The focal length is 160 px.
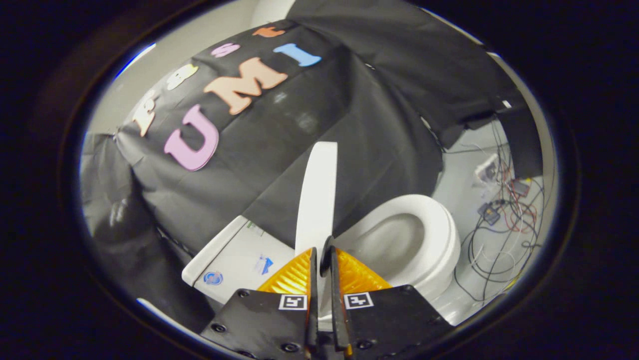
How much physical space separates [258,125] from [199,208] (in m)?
0.483

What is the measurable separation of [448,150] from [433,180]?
34.3cm

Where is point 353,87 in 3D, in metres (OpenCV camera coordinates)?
(0.150, -0.578, 0.683)

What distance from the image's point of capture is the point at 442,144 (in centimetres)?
88.6

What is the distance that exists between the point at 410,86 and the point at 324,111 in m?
0.611

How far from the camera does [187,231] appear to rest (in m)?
0.531

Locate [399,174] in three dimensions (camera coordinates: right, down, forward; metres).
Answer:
(0.390, -0.073, 0.784)

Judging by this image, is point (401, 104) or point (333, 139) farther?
point (401, 104)

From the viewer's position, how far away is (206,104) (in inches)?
19.57

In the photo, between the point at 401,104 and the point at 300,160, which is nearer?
the point at 300,160

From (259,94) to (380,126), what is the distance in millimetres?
595

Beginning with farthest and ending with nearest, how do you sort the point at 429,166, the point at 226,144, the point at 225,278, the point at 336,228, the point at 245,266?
the point at 429,166 > the point at 336,228 > the point at 226,144 > the point at 245,266 > the point at 225,278

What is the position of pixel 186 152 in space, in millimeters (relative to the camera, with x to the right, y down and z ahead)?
(-615, -176, 523)

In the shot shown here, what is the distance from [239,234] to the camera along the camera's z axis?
1.235 feet

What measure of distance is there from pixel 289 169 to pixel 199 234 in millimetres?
544

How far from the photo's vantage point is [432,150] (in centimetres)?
85.3

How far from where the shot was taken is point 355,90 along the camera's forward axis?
689 mm

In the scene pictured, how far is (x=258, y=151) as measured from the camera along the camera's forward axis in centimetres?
60.7

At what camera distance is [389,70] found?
2.251 feet

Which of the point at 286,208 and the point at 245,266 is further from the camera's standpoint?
the point at 286,208

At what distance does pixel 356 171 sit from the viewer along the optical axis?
2.352 ft

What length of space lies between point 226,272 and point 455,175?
41.73 inches

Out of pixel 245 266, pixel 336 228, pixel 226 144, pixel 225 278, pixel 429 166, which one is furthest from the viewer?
pixel 429 166
